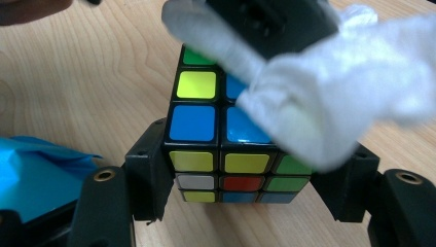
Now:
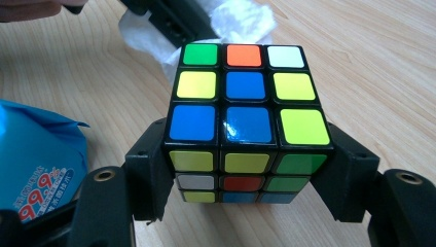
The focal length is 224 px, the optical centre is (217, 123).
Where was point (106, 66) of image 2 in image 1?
[117, 87]
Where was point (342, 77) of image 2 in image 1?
hidden
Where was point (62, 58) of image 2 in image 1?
[72, 79]
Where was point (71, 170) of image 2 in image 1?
hidden
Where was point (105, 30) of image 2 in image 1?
[115, 49]
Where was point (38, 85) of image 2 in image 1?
[49, 109]
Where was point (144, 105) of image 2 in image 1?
hidden
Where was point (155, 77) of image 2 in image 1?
[167, 99]
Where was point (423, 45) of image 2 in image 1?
out of view
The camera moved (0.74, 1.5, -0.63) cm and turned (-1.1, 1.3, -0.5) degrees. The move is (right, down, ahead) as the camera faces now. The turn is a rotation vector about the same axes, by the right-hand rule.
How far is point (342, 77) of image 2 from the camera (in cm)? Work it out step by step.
In image 1: hidden, so can't triangulate
Estimated depth ≈ 19.5 cm
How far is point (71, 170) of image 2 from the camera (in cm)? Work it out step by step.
In image 1: hidden, so can't triangulate
Estimated depth ≈ 12.1 cm
